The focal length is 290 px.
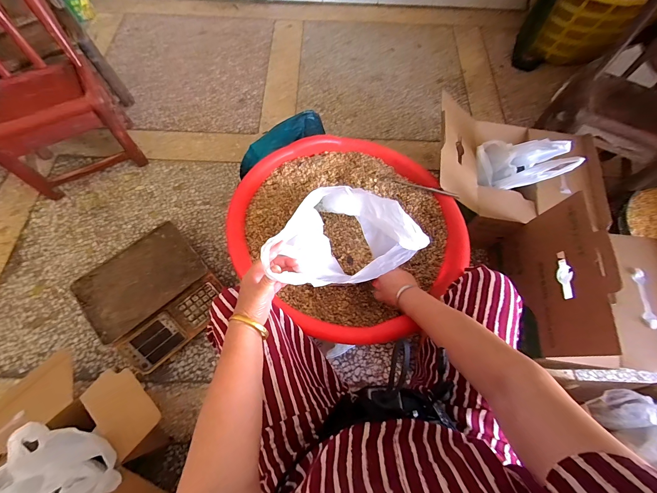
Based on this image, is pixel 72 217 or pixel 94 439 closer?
pixel 94 439

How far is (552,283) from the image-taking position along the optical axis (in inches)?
28.67

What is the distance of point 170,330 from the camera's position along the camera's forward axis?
34.66 inches

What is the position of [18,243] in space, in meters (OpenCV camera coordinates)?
(-1.128, -0.010, 1.059)

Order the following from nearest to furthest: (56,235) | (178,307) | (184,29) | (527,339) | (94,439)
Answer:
(94,439), (527,339), (178,307), (56,235), (184,29)

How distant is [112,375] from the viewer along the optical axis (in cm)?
66.5

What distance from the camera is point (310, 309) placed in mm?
678

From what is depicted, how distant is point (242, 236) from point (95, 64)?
3.600ft

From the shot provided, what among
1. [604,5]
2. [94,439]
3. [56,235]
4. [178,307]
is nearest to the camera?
[94,439]

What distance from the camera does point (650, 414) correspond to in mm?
565

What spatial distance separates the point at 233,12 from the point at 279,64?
55.1cm

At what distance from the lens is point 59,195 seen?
1130 millimetres

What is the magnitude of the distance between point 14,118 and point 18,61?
0.888 feet

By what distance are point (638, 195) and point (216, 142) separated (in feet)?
5.420

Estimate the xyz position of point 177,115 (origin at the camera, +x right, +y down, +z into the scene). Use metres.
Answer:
(-0.684, -0.592, 1.317)

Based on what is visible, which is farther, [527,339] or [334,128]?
[334,128]

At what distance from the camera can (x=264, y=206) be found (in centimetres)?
74.4

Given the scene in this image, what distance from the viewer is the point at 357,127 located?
1.343 meters

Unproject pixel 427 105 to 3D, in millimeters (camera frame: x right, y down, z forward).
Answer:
(489, -694, 1436)

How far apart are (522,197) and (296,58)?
127.8cm

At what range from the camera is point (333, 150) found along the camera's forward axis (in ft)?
2.908

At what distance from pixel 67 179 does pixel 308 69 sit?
3.861 ft

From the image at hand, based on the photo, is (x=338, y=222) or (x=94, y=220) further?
(x=94, y=220)
